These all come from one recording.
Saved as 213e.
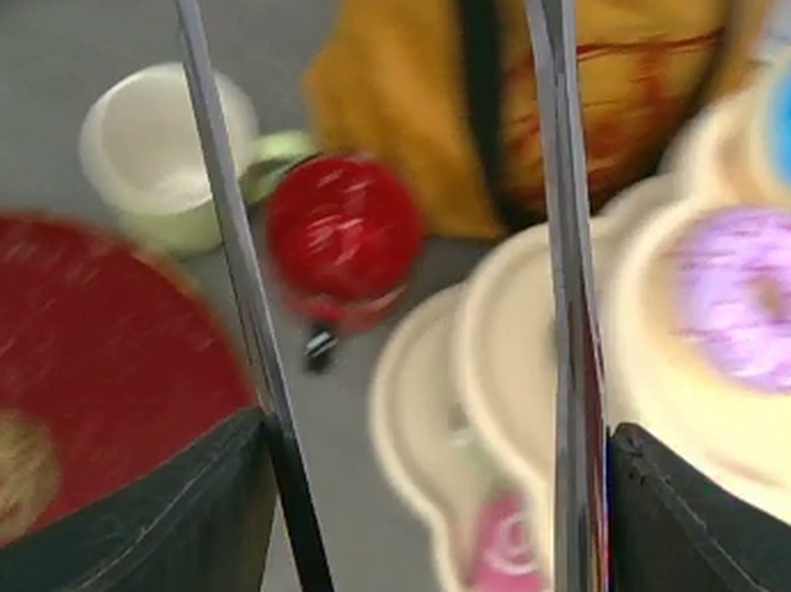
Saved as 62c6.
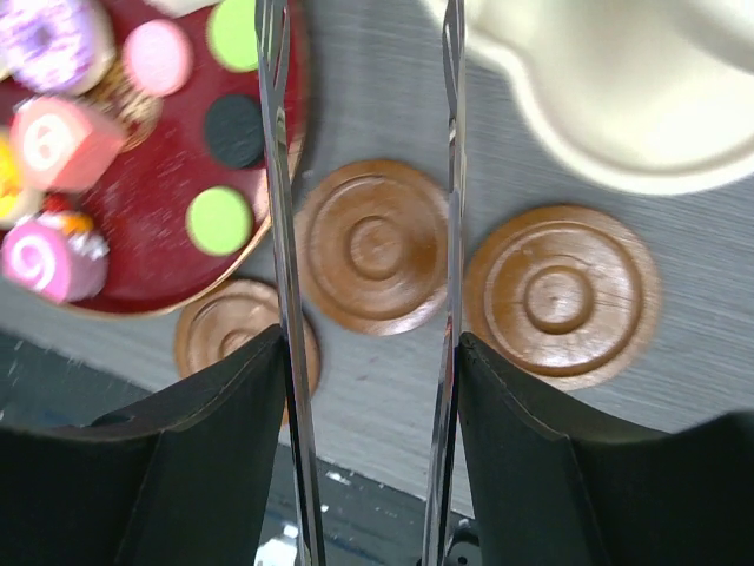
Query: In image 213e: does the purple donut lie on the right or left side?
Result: Right.
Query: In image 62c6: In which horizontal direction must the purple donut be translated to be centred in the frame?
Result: Right.
